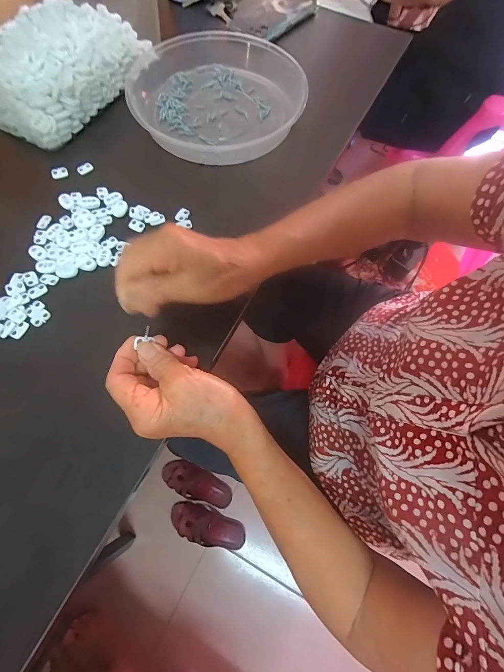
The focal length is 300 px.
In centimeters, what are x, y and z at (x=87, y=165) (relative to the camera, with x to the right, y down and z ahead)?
(-21.4, -22.1, 39.3)

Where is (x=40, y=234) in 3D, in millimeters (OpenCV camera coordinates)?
(-245, -117, 350)

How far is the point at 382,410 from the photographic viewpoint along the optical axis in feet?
0.907

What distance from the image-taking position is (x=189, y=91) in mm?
453

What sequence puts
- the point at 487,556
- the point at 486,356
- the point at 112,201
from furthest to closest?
the point at 112,201
the point at 486,356
the point at 487,556

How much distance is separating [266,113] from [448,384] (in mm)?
431

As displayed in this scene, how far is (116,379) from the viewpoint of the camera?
0.747 ft

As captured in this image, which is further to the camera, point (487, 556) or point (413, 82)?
point (413, 82)

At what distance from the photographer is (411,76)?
2.487ft

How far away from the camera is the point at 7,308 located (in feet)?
1.034

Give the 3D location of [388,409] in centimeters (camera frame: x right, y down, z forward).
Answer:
(12.2, 6.5, 27.0)

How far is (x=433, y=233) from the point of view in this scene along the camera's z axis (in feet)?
0.961

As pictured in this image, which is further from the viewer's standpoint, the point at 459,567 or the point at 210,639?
the point at 210,639

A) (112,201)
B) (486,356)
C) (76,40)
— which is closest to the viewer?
(486,356)

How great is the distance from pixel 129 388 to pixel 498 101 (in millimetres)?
928

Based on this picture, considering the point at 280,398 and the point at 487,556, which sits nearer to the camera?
the point at 487,556

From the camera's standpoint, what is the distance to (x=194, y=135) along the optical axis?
1.375ft

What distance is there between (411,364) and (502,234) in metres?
0.114

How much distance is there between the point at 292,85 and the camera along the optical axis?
1.432 feet

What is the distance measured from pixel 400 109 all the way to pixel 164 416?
3.270 ft

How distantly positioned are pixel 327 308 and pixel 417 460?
1.319 ft

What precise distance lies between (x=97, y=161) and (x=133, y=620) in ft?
3.467

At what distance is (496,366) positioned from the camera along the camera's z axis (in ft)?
0.645
